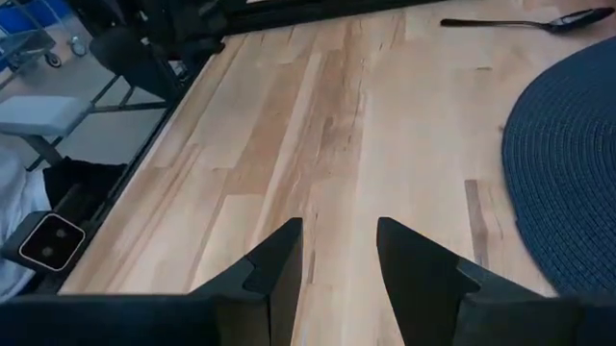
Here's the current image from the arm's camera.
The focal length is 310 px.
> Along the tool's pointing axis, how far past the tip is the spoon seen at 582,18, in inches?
approximately 11.1 inches
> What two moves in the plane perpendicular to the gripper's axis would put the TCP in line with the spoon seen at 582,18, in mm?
right 286 millimetres, up 97 millimetres
